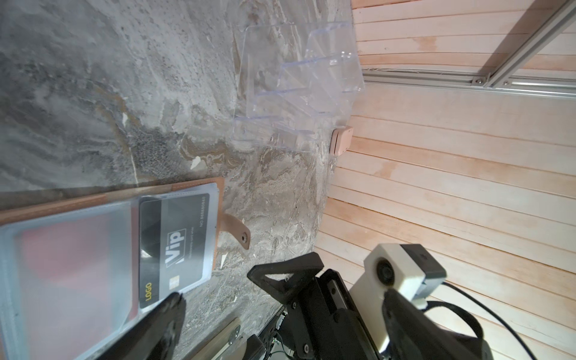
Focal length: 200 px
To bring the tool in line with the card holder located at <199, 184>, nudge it left.
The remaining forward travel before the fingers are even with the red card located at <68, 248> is 1.0 in.
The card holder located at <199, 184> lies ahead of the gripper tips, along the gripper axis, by 4.2 in.
